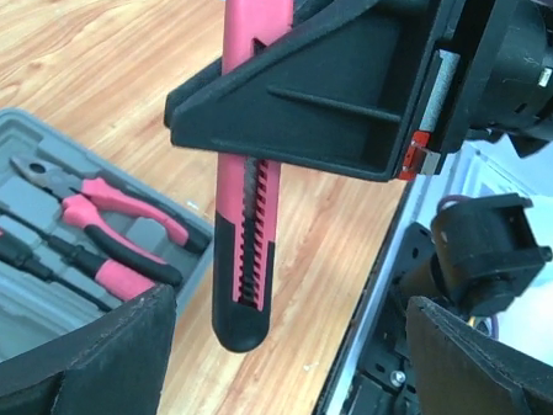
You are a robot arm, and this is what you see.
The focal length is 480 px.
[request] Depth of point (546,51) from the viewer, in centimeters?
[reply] ~18.6 centimeters
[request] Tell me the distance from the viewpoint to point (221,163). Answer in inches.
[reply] ~7.0 inches
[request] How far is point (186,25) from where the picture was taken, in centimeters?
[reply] ~57.1 centimeters
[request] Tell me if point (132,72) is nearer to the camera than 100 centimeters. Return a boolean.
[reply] true
